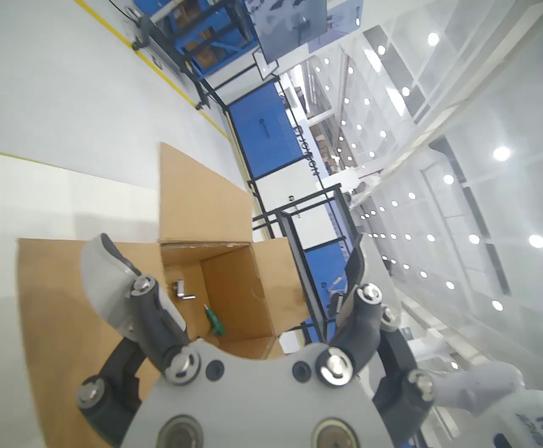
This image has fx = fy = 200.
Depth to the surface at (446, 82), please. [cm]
309.6 cm.

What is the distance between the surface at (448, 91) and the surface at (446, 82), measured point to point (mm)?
152 mm.

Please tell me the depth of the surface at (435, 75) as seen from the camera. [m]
3.219 m.

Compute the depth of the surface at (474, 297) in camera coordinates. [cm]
401.4 cm.

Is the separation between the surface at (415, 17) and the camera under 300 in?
Yep.

